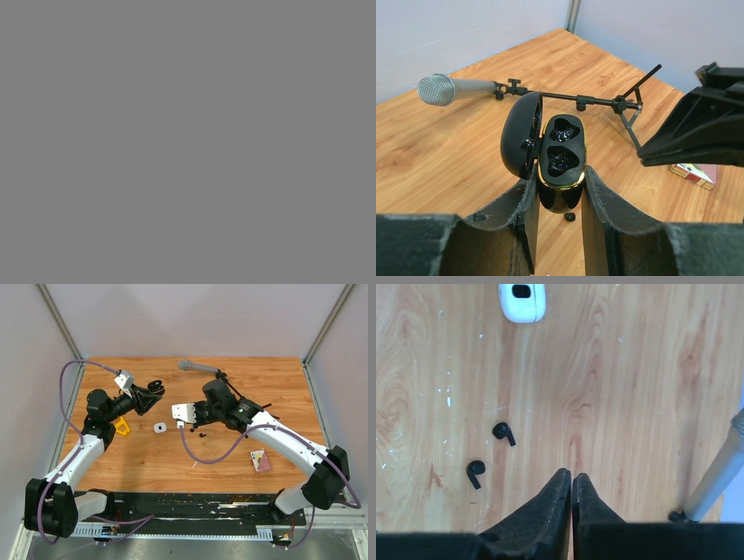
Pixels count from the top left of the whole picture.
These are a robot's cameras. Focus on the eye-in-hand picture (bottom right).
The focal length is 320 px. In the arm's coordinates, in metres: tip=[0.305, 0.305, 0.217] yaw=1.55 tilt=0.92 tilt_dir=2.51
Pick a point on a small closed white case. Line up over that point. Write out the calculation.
Small closed white case: at (523, 293)
Going straight down, the gripper lands at: (453, 428)
Offset right in the picture ≈ 0.066 m
Offset up in the picture ≈ 0.127 m
Picture right, in the arm's axes = (cos(yaw), sin(yaw)) = (cos(1.55), sin(1.55)) = (0.021, 1.000)
Picture up, in the arm's axes = (-sin(yaw), cos(yaw)) = (-1.000, 0.021)
Move = offset right × picture right + offset up × picture up = 0.066 × (0.021, 1.000) + 0.127 × (-1.000, 0.021) = (-0.126, 0.069) m
Goal = tip + move = (0.305, 0.305) + (-0.126, 0.069) = (0.179, 0.374) m
Length of the move = √((-0.126)² + 0.069²) = 0.144 m
Lined up before the move (within 0.02 m)? 0.144 ≥ 0.02, so no
